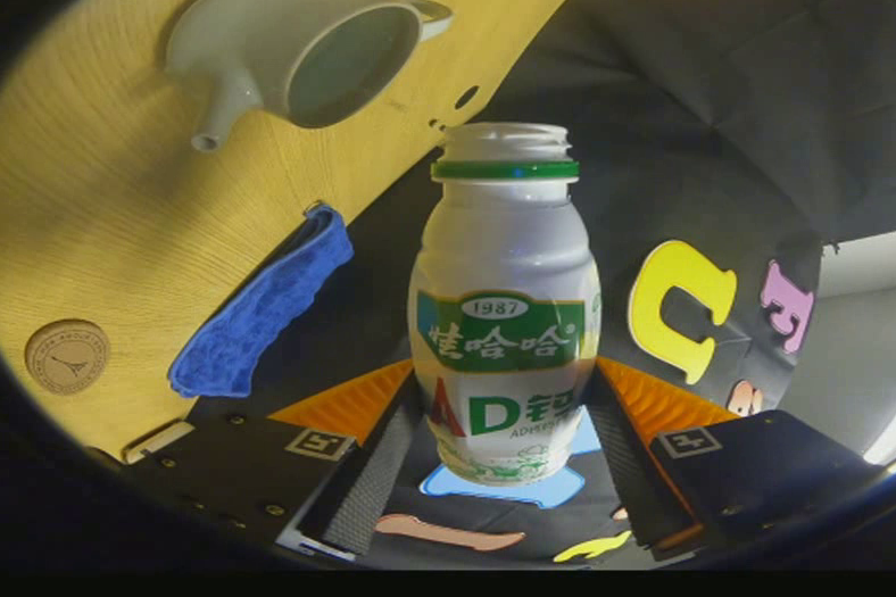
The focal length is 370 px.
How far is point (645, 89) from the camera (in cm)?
69.7
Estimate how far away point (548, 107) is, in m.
0.685
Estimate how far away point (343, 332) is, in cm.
45.1
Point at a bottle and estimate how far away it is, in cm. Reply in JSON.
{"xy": [503, 281], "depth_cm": 9.5}
